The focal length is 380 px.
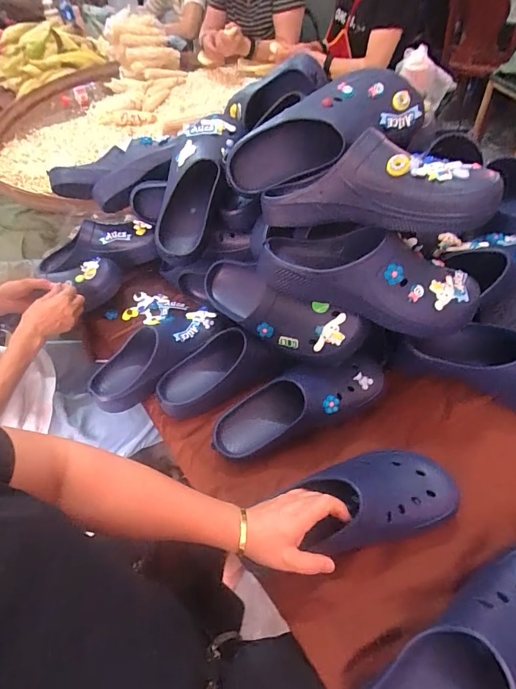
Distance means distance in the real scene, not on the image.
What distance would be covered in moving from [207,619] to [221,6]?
2.426 metres

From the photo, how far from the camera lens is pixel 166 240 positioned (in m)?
0.695

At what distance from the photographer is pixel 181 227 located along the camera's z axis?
2.333 ft

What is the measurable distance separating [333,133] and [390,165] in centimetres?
14.2

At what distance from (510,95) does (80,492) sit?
2.702 metres

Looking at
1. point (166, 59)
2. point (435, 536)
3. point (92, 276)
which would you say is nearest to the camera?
point (435, 536)

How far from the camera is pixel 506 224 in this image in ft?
2.106

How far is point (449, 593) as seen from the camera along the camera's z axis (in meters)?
0.456

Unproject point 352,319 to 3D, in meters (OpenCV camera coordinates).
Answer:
(0.131, -0.035, 0.531)

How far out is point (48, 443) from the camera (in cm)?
38.0

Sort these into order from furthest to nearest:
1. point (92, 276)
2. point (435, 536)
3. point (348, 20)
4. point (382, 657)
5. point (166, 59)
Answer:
1. point (166, 59)
2. point (348, 20)
3. point (92, 276)
4. point (435, 536)
5. point (382, 657)

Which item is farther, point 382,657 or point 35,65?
point 35,65

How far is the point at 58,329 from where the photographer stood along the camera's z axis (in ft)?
2.258

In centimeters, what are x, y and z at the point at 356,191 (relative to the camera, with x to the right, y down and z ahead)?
(12.2, -19.0, 47.4)

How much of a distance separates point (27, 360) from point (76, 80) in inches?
65.55

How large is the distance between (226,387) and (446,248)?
0.431 metres

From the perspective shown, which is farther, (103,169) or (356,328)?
(103,169)

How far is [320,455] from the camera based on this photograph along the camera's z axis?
1.937 ft

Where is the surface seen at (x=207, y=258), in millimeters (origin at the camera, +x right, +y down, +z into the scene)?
(-99, -169, 753)

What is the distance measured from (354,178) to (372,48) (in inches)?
40.33

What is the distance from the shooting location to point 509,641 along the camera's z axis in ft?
1.236

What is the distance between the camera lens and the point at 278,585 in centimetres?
48.1

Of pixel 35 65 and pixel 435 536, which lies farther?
pixel 35 65
